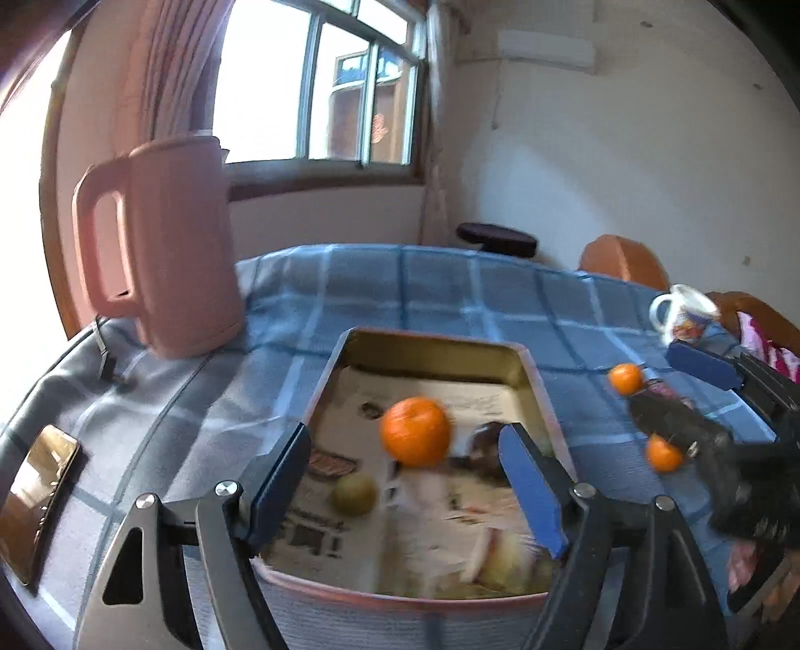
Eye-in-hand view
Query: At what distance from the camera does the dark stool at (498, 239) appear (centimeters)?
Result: 196.7 centimeters.
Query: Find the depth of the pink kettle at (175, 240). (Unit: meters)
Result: The depth is 0.224 meters.
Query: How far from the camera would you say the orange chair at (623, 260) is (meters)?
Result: Depth: 1.127 meters.
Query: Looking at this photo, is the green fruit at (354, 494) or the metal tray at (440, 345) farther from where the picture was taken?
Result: It's the metal tray.
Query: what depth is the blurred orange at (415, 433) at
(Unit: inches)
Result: The blurred orange at (415, 433) sits about 7.0 inches away.
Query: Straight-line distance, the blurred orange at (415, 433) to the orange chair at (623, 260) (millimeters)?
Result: ~1463 millimeters
